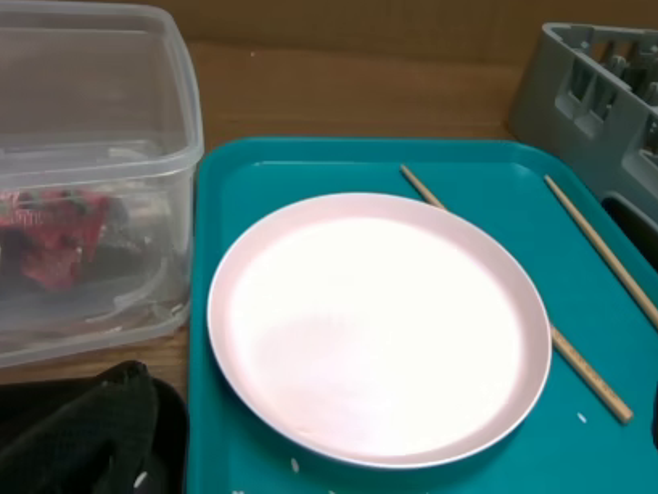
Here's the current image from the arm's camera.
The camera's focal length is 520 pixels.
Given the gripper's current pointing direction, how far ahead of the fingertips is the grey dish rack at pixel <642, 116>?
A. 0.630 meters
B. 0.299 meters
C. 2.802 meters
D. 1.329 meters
B
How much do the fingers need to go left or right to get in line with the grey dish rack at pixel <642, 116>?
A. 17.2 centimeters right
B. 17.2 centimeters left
A
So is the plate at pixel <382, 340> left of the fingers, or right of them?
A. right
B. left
B
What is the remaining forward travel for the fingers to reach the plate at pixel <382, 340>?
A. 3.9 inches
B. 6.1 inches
B
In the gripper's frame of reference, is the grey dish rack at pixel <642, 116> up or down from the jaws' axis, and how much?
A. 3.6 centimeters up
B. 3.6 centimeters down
B
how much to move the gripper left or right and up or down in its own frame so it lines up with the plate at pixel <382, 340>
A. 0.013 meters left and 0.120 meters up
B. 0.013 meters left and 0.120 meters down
B
